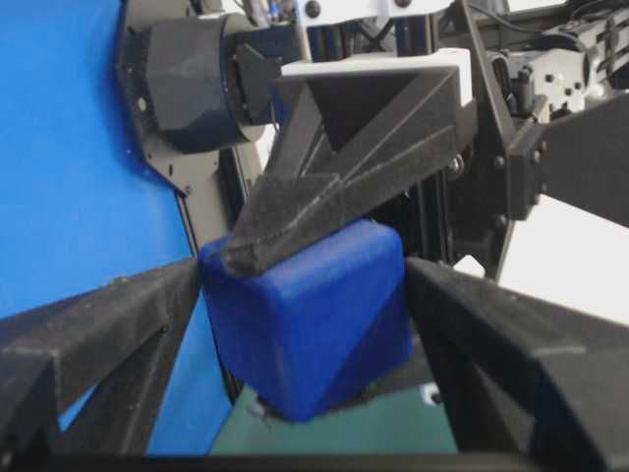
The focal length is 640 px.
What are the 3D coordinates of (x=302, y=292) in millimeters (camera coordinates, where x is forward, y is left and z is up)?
(148, 2, -11)

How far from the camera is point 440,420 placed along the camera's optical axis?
0.666m

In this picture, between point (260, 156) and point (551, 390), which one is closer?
point (551, 390)

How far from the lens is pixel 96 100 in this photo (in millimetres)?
510

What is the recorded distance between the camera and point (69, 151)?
0.474 m

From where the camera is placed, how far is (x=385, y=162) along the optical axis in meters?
0.171

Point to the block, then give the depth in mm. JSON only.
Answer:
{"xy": [309, 329], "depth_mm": 146}

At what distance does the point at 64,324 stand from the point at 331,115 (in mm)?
133

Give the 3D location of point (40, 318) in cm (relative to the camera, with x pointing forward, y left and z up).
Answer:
(9.7, 4.1, -1.1)

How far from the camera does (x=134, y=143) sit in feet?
1.799

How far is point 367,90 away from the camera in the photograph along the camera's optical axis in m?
0.200

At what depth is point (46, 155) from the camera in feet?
1.478

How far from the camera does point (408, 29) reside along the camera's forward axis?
205 millimetres

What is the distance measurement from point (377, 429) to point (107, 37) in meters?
0.457

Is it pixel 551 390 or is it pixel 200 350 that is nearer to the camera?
pixel 551 390

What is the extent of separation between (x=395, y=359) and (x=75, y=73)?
1.342ft

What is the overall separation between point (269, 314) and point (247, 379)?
3.0cm

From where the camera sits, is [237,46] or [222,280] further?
[237,46]
